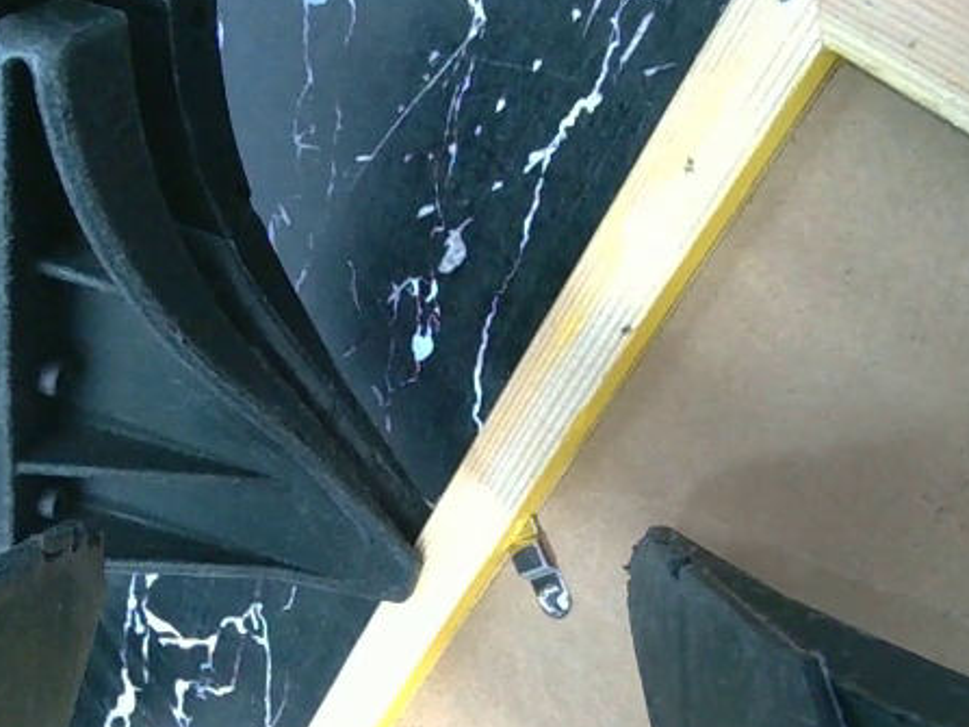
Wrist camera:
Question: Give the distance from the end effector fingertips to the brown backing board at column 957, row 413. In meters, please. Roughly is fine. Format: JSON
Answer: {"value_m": 0.09}

